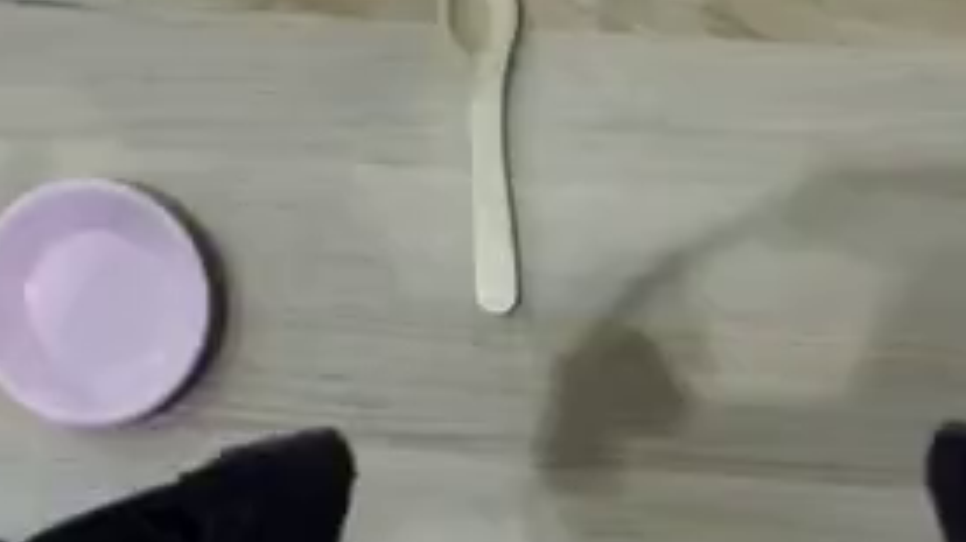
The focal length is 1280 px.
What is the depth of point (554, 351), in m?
0.408
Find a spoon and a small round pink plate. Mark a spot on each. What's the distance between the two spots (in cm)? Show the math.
Spoon: at (491, 127), depth ≈ 40.1 cm
Small round pink plate: at (92, 302), depth ≈ 41.2 cm
Offset across the image ≈ 14.1 cm
Depth offset = 41.2 − 40.1 = 1.1 cm
Total distance = √(offset across the image² + depth offset²) = √(14.1² + 1.1²) = 14.1 cm
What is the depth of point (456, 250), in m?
0.408
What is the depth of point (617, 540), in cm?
41.0
